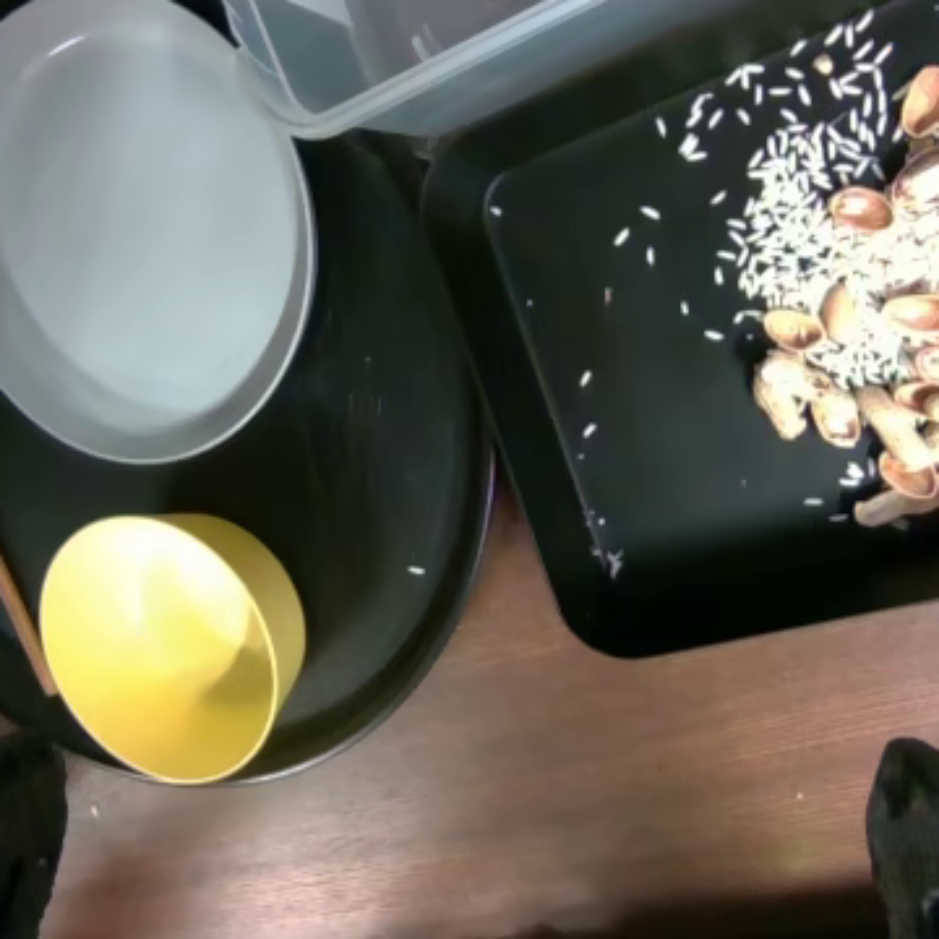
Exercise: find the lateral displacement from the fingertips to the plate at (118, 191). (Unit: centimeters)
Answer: I'd say 14.8 centimeters left.
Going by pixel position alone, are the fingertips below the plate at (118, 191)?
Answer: Yes.
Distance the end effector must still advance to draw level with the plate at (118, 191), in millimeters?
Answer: 301 millimeters from the fingertips.
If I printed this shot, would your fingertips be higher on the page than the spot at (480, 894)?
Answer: Yes.
